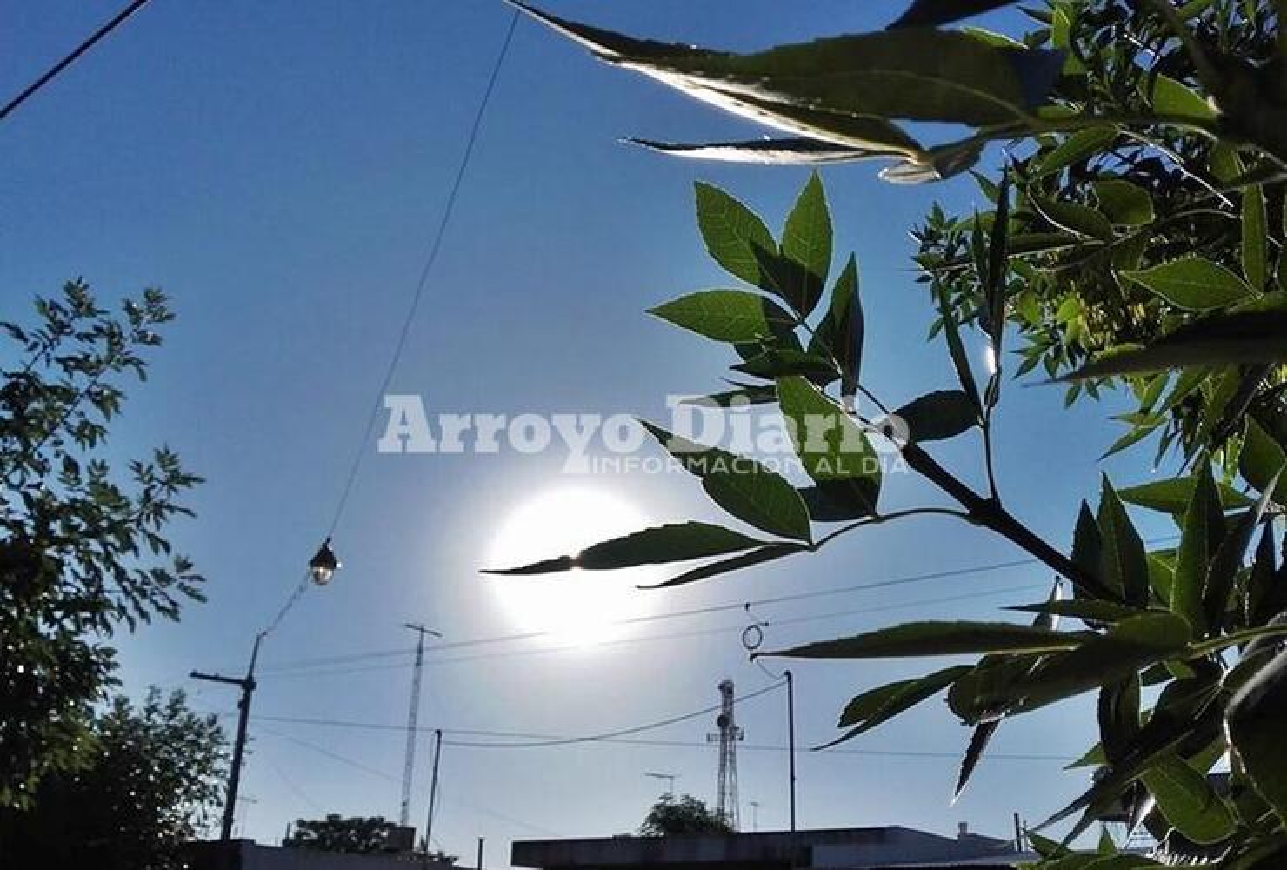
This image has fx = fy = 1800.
est. length of the green leaf seen at (938, 642) ... 3.4 in
farther object (the leaf stem seen at (1000, 521) | the green leaf seen at (938, 642)) ... The leaf stem
